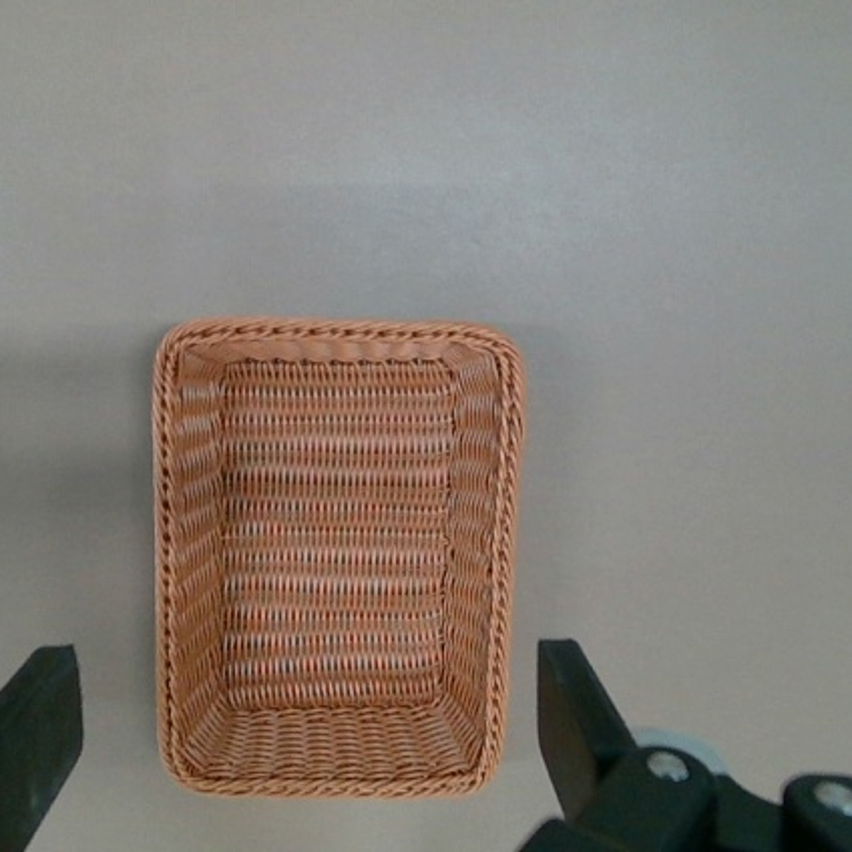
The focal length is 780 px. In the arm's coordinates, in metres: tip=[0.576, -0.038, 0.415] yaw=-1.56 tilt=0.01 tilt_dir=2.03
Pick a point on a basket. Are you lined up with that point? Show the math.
Basket: at (340, 459)
Going straight down, the gripper lands at: (346, 387)
Error right in the picture ~ -0.006 m
Error up in the picture ~ -0.053 m
Picture right, in the arm's axes = (cos(yaw), sin(yaw)) = (cos(-1.56), sin(-1.56)) = (0.011, -1.000)
Picture up, in the arm's axes = (-sin(yaw), cos(yaw)) = (1.000, 0.011)
Move = error right * picture right + error up * picture up = -0.006 * (0.011, -1.000) + (-0.053) * (1.000, 0.011) = (-0.053, 0.005) m
Target = tip + move = (0.576, -0.038) + (-0.053, 0.005) = (0.523, -0.033) m
Length of the move = sqrt((-0.053)**2 + 0.005**2) = 0.053 m
Lined up (within 0.02 m)? 0.053 >= 0.02, so no
